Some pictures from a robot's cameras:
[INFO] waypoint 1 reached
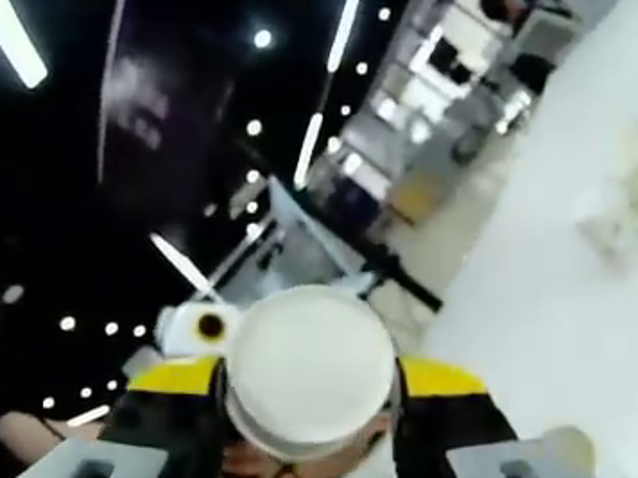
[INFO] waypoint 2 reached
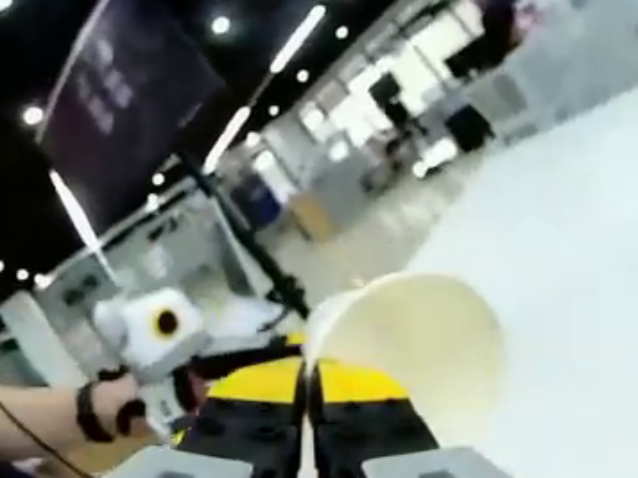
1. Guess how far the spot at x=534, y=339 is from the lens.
42.0 centimeters
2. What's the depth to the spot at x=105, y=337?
28.1 centimeters
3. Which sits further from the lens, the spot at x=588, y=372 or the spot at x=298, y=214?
the spot at x=298, y=214
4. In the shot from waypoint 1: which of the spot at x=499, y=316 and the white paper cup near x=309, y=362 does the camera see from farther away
the spot at x=499, y=316
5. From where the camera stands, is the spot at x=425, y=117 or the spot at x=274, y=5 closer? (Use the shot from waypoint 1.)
the spot at x=274, y=5
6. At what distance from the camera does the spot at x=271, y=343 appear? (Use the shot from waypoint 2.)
32.3 centimeters
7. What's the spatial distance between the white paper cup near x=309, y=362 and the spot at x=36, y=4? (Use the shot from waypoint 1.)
251.5 centimeters
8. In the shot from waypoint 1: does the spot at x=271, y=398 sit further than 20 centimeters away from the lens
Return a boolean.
false
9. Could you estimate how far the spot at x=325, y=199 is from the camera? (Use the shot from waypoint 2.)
547.8 centimeters
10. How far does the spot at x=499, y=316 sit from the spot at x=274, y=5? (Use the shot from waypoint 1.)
359.5 centimeters
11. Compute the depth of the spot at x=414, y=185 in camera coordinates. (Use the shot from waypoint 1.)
523.6 centimeters
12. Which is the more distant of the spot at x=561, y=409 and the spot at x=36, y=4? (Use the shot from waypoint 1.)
the spot at x=36, y=4
